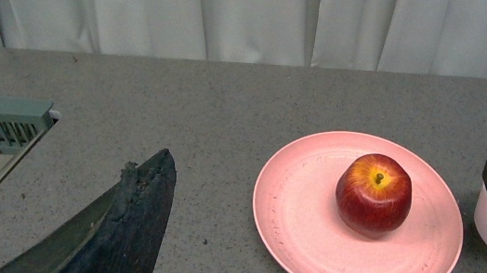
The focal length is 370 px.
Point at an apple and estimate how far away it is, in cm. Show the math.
Pixel: (373, 190)
Edges: (346, 224), (402, 168)
Span in pixels = sqrt((402 - 346)**2 + (224 - 168)**2) = 79 px
Physical span ~ 8.1 cm
Depth = focal length * physical span / span in pixels = 370 * 8.1 / 79 = 37.9 cm
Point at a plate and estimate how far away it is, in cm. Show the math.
Pixel: (350, 268)
Edges: (261, 170), (454, 266)
Span in pixels = sqrt((454 - 261)**2 + (266 - 170)**2) = 216 px
Physical span ~ 22.2 cm
Depth = focal length * physical span / span in pixels = 370 * 22.2 / 216 = 38.0 cm
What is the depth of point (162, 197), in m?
0.089
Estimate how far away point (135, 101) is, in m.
0.586
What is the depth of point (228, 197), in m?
0.438
